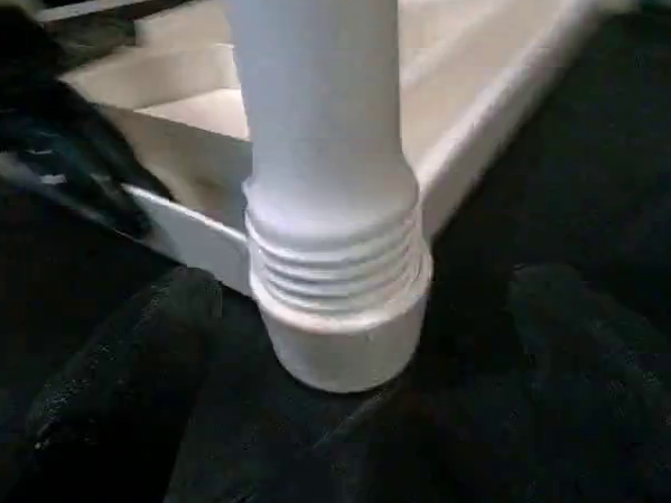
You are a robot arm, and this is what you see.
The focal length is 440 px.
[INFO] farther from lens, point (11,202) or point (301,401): point (11,202)
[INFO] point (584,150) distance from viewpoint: 255 mm
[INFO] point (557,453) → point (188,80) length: 317 mm
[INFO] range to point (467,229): 203 mm
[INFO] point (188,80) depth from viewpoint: 321 mm
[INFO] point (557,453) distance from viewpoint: 123 mm
